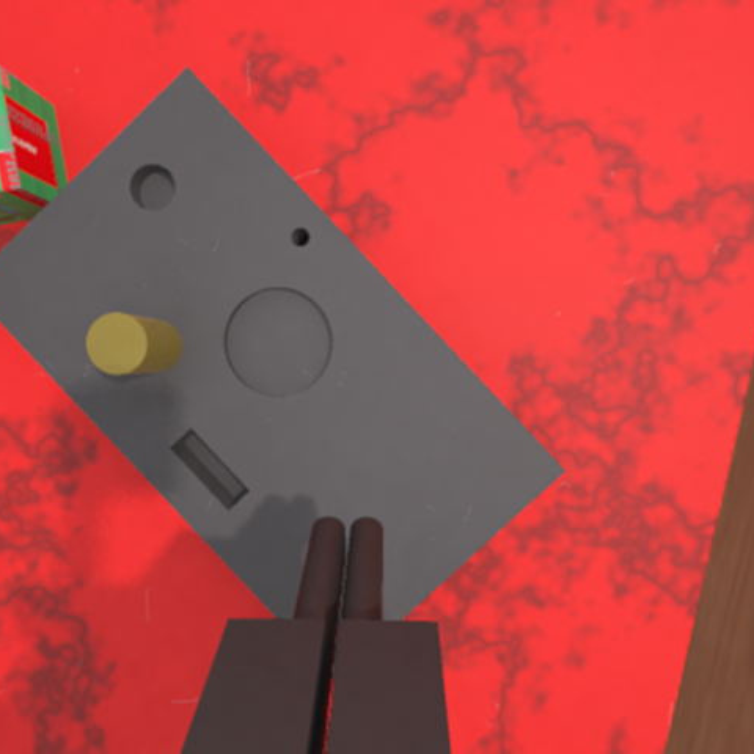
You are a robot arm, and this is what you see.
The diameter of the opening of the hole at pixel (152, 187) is 0.02 meters.
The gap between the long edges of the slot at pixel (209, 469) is 0.01 meters.
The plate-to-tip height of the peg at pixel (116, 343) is 0.03 meters.
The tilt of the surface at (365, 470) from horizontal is 0°.
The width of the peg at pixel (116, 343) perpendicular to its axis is 0.02 meters.
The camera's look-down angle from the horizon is 87°.
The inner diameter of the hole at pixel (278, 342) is 0.04 meters.
